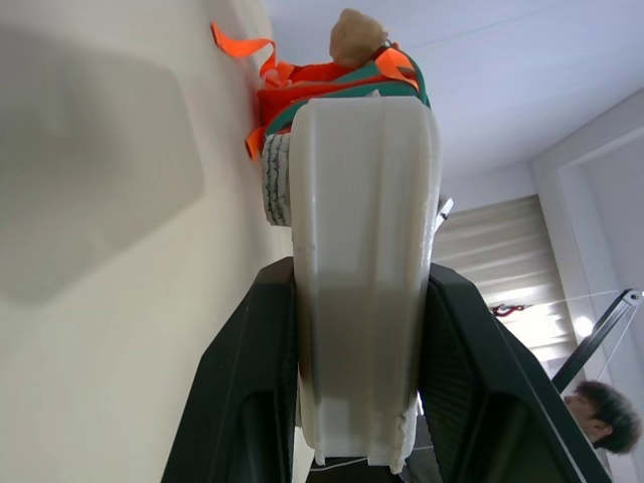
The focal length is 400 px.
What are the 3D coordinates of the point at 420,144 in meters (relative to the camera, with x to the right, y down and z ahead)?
(0.018, -0.018, 0.072)

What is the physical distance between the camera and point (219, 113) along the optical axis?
0.895 ft

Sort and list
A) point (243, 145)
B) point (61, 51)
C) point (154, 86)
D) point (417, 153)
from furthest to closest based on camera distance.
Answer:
point (243, 145), point (154, 86), point (61, 51), point (417, 153)

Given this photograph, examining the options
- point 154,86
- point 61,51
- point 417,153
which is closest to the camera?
point 417,153

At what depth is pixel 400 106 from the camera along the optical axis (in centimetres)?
7.3

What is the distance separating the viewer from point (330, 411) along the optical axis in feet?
0.289

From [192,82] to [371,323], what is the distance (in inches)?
8.31

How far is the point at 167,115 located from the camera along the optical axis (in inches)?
7.84

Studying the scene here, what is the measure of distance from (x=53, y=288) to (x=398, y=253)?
10.8 cm

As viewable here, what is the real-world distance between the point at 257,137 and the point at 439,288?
0.289 m

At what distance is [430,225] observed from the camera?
7.3 cm

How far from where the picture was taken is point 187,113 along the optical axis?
222 mm

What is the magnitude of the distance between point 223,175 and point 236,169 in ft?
0.101

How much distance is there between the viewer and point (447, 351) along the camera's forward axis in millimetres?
67

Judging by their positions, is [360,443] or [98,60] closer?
[360,443]

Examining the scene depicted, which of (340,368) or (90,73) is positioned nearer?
(340,368)

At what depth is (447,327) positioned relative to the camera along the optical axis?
6.7cm

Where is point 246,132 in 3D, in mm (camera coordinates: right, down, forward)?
(-64, -91, 332)

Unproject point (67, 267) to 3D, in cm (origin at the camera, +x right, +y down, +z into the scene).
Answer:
(-8.2, 0.8, 12.7)

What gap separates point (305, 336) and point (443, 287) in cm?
2.9

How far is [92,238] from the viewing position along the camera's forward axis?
138 millimetres

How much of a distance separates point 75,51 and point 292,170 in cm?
12.2

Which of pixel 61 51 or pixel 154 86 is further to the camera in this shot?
pixel 154 86
